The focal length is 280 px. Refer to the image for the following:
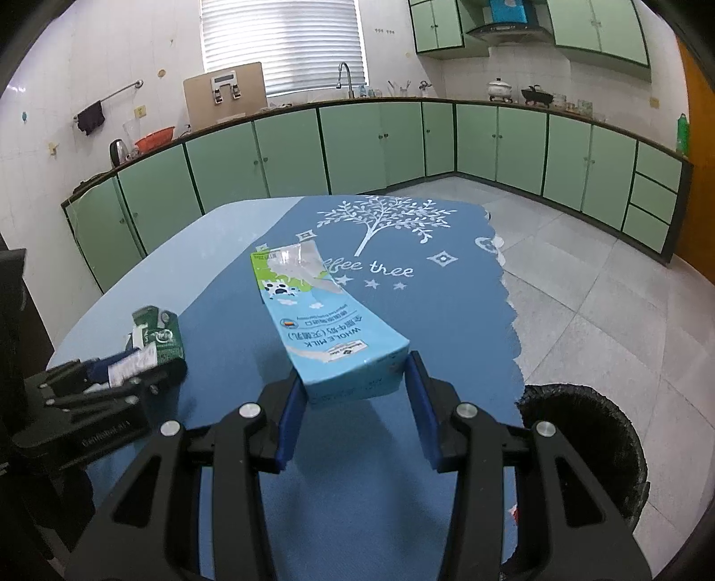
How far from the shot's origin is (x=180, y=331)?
0.772ft

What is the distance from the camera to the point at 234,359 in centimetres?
20.2

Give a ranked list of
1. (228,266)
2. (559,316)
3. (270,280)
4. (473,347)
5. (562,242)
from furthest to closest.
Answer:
(562,242) → (559,316) → (228,266) → (473,347) → (270,280)

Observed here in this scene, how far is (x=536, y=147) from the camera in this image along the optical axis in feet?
5.00

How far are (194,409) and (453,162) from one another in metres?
2.67

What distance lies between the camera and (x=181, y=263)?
0.36m

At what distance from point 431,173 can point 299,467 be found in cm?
245.8

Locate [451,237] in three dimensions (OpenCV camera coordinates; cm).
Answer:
(11.1, -6.8, 31.8)

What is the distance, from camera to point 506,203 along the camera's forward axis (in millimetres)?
1723

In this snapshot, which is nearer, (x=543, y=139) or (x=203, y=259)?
(x=203, y=259)

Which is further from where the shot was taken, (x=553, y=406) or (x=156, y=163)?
(x=156, y=163)

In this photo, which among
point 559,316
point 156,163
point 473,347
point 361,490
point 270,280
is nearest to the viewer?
point 361,490

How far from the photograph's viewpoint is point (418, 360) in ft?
0.35

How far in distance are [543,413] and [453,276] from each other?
0.31 metres

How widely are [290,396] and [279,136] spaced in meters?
1.73

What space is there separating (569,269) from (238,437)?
1.43 m

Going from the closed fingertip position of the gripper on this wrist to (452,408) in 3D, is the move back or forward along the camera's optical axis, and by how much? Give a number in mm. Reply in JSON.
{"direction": "back", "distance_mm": 51}

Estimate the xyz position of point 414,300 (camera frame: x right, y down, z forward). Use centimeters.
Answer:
(4.8, 0.7, 23.7)

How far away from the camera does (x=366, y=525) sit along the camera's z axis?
10.3 cm

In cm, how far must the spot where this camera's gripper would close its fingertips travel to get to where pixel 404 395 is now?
5.4

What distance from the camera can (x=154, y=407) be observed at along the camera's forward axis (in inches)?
6.39

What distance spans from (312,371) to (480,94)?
10.108ft

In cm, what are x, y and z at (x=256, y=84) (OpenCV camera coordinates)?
(-67.9, -136.7, 131.6)

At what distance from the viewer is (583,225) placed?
1389mm

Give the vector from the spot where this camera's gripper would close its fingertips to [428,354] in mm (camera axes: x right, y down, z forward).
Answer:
(48, 8, 61)

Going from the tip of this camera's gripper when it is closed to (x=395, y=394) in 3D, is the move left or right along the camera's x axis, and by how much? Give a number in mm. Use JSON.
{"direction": "right", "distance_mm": 22}

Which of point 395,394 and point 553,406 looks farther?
point 553,406
